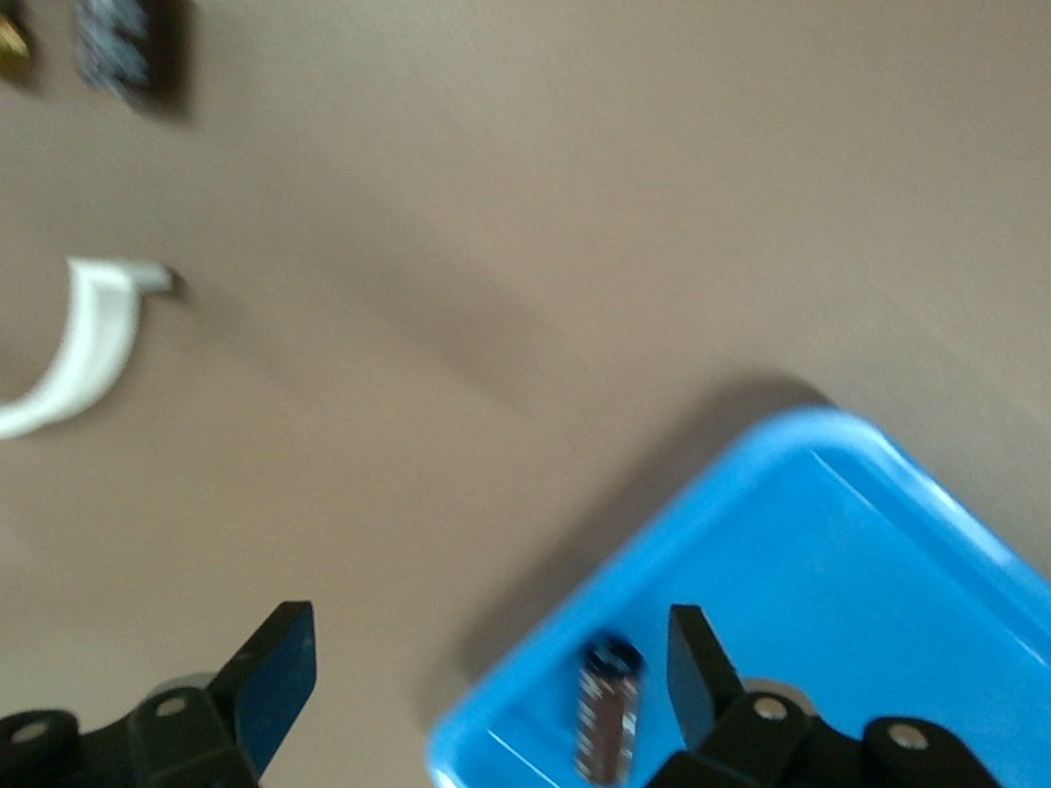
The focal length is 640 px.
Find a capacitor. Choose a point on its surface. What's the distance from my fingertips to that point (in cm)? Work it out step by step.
Where the fingertips would meet: pixel (490, 641), depth ≈ 16.4 cm
Capacitor: pixel (611, 668), depth ≈ 28.8 cm
Forward = object depth - fingertip depth = 28.8 - 16.4 = 12.4 cm
Right of the fingertips ≈ 4.7 cm
Down from the fingertips ≈ 5.9 cm
Total distance = √(forward² + right² + down²) = √(12.4² + 4.7² + 5.9²) = 14.5 cm
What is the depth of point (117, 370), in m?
0.301
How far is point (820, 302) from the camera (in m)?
0.254
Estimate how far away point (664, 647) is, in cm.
30.2
